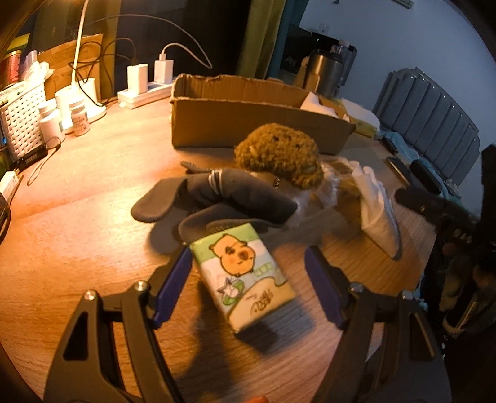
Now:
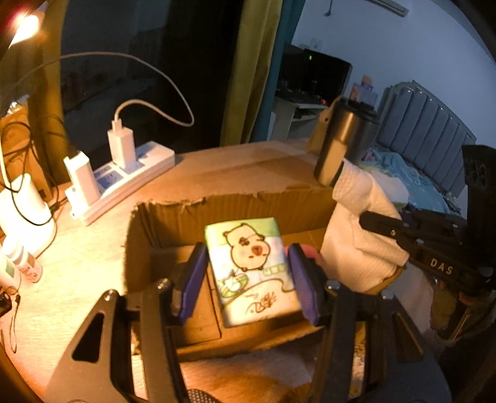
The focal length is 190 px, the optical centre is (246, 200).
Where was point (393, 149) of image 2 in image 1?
[394, 130]
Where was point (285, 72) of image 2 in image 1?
[292, 51]
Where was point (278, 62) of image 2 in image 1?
[283, 39]
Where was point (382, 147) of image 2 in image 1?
[384, 127]
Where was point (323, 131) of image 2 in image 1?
[304, 71]
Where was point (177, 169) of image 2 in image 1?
hidden
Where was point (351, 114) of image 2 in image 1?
[321, 56]
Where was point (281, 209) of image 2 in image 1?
[266, 92]
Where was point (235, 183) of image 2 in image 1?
hidden
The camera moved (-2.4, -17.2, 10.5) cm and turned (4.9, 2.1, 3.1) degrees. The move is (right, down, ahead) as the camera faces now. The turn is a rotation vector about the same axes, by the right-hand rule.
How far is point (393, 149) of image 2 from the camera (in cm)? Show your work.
Same point in image 1: (394, 130)
Lens distortion: too large to triangulate
Estimated depth ≈ 150.7 cm
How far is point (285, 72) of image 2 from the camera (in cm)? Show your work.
Same point in image 1: (292, 51)
Lens distortion: too large to triangulate
Estimated depth ≈ 120.5 cm
